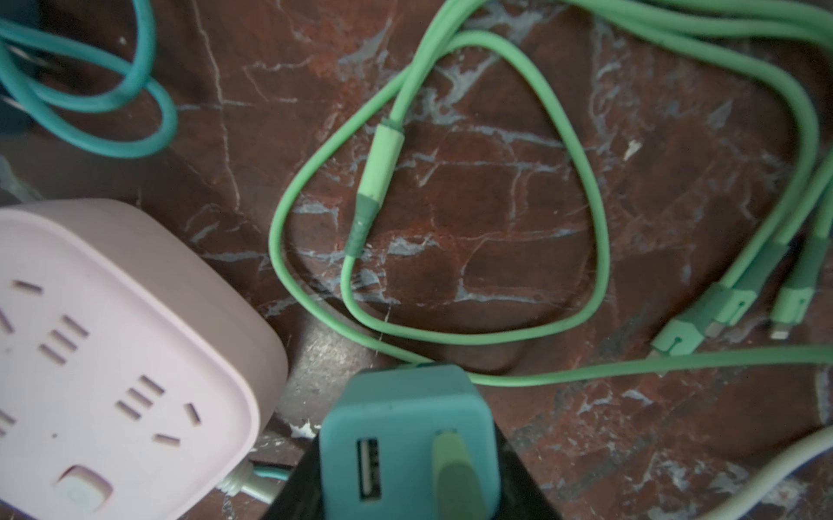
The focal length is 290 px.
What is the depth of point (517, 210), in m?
0.106
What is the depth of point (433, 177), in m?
0.102
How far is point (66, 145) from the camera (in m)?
0.097
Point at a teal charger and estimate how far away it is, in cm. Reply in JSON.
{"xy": [409, 446], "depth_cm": 6.6}
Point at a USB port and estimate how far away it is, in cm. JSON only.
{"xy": [368, 445], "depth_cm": 6.7}
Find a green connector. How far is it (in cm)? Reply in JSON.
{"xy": [683, 333], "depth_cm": 11.2}
